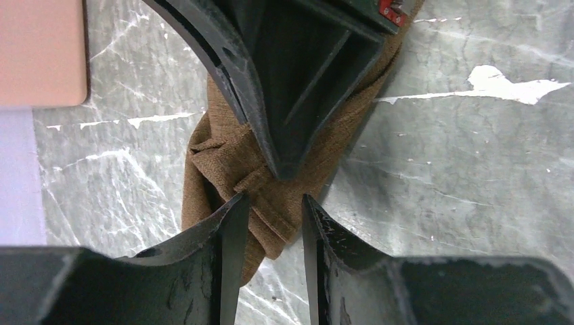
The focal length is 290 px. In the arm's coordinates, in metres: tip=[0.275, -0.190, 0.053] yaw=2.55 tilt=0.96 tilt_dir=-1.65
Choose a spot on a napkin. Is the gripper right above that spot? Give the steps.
Napkin: at (271, 203)
Going straight down, the gripper lands at: (315, 187)
Offset right in the picture ~ -0.014 m
Offset up in the picture ~ -0.007 m
Picture right, in the arm's axes = (cos(yaw), sin(yaw)) = (cos(2.55), sin(2.55)) = (-0.830, 0.558)
Picture up, in the arm's axes = (-sin(yaw), cos(yaw)) = (-0.558, -0.830)
Move = offset right * picture right + offset up * picture up = -0.014 * (-0.830, 0.558) + (-0.007) * (-0.558, -0.830) = (0.016, -0.002) m
Goal = tip + move = (0.275, -0.190) + (0.016, -0.002) = (0.291, -0.192) m
Length of the move = sqrt(0.016**2 + (-0.002)**2) = 0.016 m
Lined up (within 0.02 m)? 0.016 < 0.02, so yes
